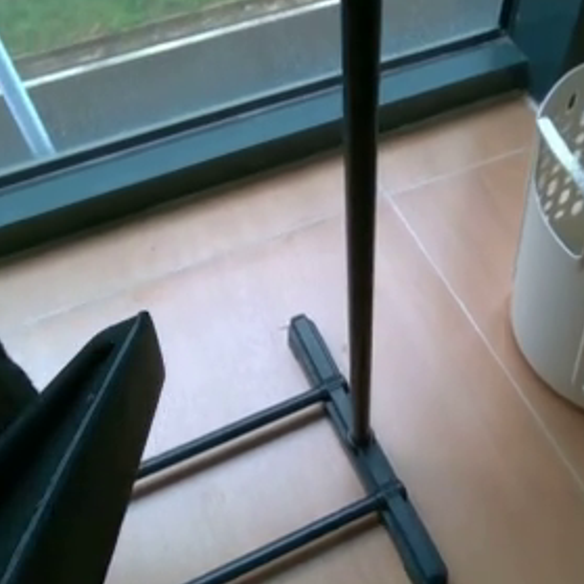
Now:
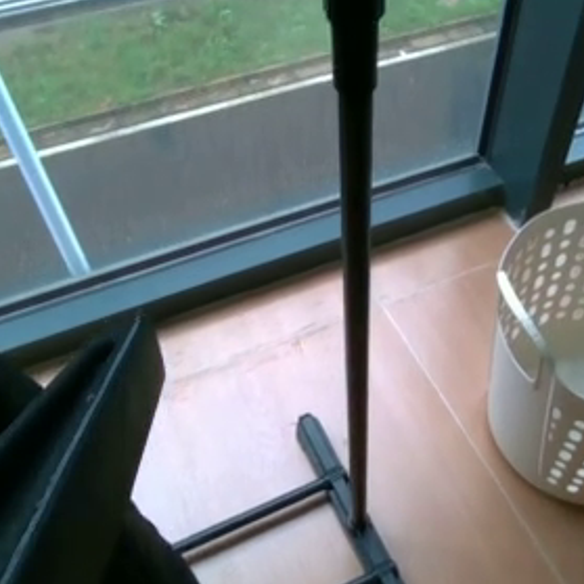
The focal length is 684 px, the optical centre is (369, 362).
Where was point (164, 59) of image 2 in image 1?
out of view
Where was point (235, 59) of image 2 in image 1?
out of view
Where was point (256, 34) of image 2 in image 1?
out of view
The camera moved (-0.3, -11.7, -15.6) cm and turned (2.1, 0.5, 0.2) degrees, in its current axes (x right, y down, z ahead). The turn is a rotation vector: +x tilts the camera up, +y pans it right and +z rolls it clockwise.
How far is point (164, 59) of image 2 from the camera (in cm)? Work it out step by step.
Match in image 1: out of view, so can't triangulate
Depth ≈ 97.7 cm
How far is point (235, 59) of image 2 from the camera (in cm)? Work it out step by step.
Match in image 1: out of view, so can't triangulate
Depth ≈ 101.4 cm
